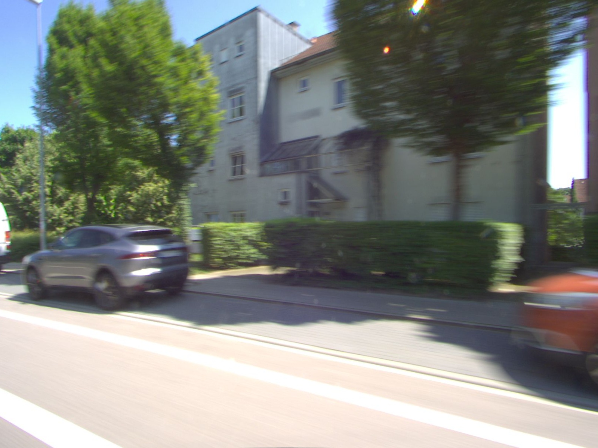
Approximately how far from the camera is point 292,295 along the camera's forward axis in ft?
26.0

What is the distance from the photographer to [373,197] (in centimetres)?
1436

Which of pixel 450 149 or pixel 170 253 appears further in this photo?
pixel 450 149

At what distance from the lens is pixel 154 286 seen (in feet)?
23.5

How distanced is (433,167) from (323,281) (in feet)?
24.0

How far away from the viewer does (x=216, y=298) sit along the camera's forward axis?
8.00 meters

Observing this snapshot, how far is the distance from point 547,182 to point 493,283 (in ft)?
43.5

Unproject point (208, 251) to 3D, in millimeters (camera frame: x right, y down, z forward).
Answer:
(-2894, 846, 11635)

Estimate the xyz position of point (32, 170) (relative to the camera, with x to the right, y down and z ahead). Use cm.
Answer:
(-1884, -366, 2536)

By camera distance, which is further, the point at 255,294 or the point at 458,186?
the point at 458,186

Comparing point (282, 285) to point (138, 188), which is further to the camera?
point (138, 188)

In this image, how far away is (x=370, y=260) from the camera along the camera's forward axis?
829 centimetres

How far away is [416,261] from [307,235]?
267cm

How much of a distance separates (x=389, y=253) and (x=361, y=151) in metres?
8.49

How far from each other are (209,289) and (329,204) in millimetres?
9066

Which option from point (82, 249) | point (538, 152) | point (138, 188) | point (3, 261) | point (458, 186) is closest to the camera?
point (82, 249)

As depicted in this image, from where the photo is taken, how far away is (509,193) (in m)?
12.5

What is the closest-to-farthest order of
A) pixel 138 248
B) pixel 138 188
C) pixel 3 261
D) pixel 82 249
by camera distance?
pixel 138 248 → pixel 82 249 → pixel 3 261 → pixel 138 188

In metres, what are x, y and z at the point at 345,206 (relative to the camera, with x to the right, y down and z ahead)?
(2.04, -0.73, 16.18)

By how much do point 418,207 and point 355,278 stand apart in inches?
241

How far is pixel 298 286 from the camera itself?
9.19 m

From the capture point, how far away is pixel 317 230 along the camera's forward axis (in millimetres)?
8919

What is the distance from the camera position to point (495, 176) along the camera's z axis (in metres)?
12.7
